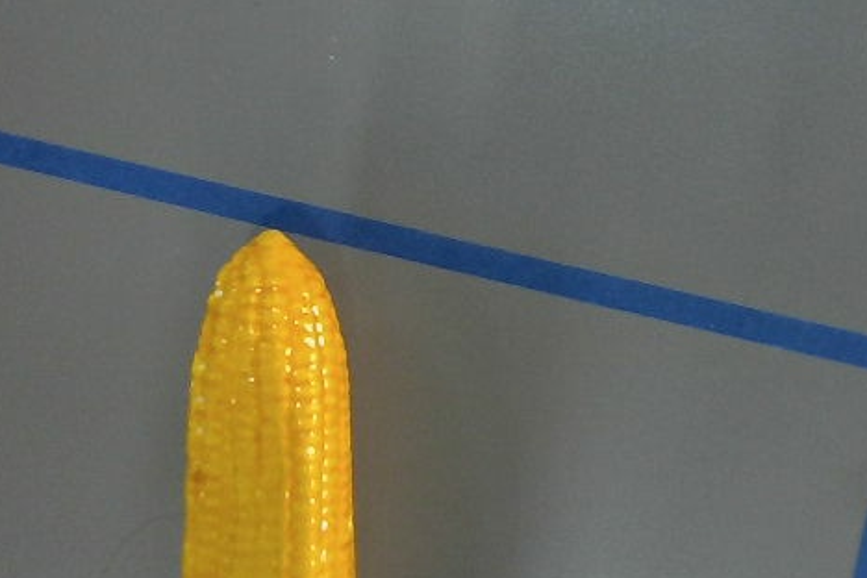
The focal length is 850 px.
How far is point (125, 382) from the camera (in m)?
0.27
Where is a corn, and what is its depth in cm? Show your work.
Location: (271, 462)
Edges: (186, 438), (351, 438)
Span in pixels = 351 - 186 = 165 px
True span: about 4.5 cm
Distance = focal length * true span / span in pixels = 850 * 4.5 / 165 = 23.2 cm
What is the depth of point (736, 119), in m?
0.27
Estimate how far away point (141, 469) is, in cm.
26.8
